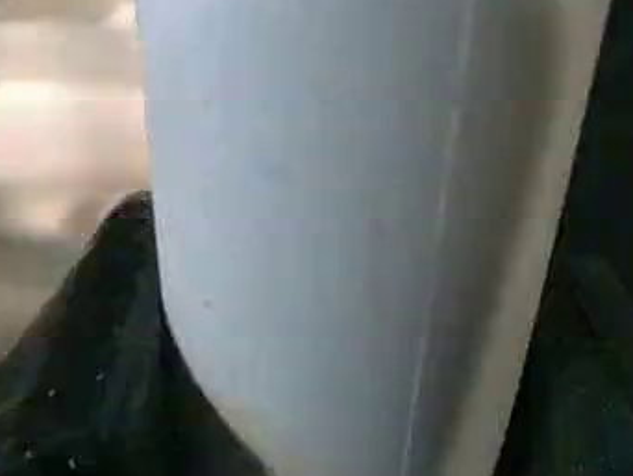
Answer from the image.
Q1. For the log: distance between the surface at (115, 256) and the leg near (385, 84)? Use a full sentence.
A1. Taking depth into account, the surface at (115, 256) and the leg near (385, 84) are 3.7 cm apart.

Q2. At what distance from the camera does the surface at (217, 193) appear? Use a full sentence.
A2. Along the camera's viewing axis, the surface at (217, 193) is 5.7 cm out.

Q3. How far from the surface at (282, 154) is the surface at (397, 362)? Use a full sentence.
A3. Going straight from the surface at (397, 362) to the surface at (282, 154) covers 2.1 cm.

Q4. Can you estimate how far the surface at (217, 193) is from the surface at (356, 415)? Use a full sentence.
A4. The direct distance between the surface at (356, 415) and the surface at (217, 193) works out to 2.3 cm.

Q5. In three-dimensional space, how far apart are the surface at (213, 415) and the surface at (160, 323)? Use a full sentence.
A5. The surface at (160, 323) lies at a distance from the surface at (213, 415) of about 1.0 cm.

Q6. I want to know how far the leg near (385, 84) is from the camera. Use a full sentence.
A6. The camera is separated from the leg near (385, 84) by 4.9 cm.

